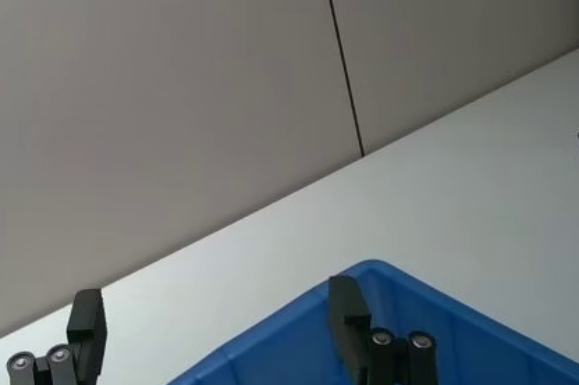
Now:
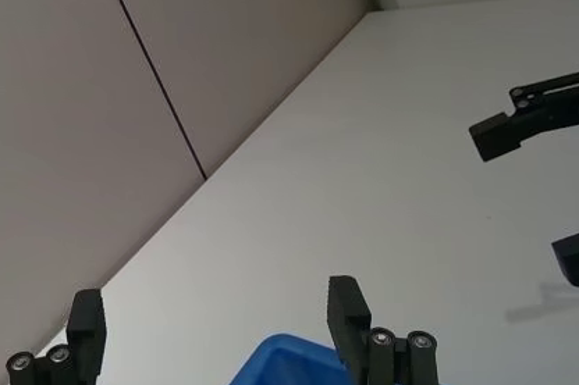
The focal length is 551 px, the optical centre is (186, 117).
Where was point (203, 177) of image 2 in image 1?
[361, 153]
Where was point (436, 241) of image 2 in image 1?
[571, 253]
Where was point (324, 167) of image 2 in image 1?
[482, 170]
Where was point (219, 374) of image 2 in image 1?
hidden
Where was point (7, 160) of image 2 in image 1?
[201, 89]
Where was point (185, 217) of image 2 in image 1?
[336, 182]
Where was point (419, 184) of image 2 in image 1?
[575, 203]
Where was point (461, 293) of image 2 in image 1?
[577, 299]
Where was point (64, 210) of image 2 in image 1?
[235, 144]
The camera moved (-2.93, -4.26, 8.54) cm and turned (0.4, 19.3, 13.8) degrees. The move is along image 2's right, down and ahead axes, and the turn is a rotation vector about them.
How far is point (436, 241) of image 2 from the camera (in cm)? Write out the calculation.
Same point in image 1: (571, 253)
Lens distortion: too large to triangulate
Depth by eye ≈ 41.9 cm
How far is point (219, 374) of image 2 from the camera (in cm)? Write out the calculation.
Same point in image 1: hidden, so can't triangulate
Depth by eye ≈ 39.3 cm
